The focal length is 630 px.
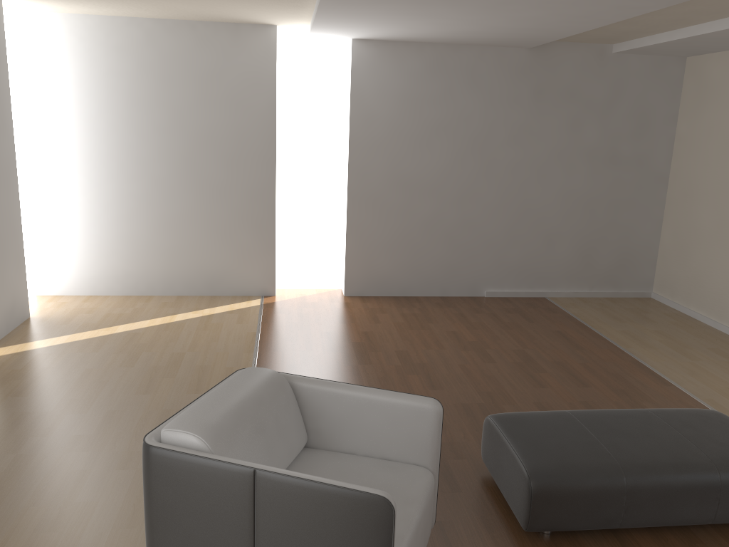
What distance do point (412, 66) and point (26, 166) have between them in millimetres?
3731

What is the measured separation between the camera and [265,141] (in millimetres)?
6059

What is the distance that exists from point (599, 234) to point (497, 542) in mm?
4689

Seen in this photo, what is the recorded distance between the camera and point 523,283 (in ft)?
22.1

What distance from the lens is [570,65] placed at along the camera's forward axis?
6247 millimetres

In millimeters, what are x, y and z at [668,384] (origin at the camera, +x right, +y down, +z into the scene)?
(2168, 796, 4509)

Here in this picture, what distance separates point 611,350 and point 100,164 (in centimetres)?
486

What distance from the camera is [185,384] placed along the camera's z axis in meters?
4.20

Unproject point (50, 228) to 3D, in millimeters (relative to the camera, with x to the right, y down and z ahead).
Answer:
(-2987, -423, 5999)

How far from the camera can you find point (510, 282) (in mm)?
6702

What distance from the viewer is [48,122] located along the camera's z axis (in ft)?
19.0

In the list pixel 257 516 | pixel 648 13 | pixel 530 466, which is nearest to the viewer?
pixel 257 516

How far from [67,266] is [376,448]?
460cm

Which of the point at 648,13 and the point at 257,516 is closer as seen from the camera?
the point at 257,516

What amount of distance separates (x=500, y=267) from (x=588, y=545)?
415 centimetres

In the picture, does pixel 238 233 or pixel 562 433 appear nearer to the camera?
pixel 562 433

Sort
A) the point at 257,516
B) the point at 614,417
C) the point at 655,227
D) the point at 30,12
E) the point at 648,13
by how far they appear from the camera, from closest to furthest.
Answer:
the point at 257,516, the point at 614,417, the point at 648,13, the point at 30,12, the point at 655,227

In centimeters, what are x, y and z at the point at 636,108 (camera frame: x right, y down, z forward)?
(277, -168, 643)

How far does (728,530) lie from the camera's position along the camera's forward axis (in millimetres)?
2863

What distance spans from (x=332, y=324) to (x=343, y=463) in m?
3.02

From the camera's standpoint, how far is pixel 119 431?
354 cm

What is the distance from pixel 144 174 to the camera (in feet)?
19.7
